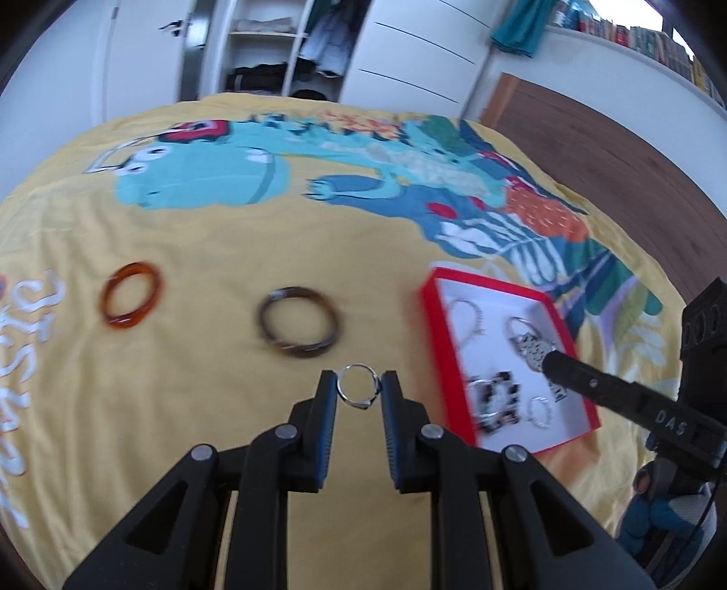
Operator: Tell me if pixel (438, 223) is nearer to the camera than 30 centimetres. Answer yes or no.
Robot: No.
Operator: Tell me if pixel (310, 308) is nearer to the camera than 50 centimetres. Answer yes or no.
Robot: Yes.
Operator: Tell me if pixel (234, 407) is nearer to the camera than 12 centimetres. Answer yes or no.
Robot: No.
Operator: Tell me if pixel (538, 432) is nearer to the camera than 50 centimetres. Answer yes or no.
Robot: Yes.
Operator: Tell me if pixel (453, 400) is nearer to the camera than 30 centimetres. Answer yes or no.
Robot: Yes.
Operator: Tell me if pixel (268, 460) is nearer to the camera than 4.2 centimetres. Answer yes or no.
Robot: No.
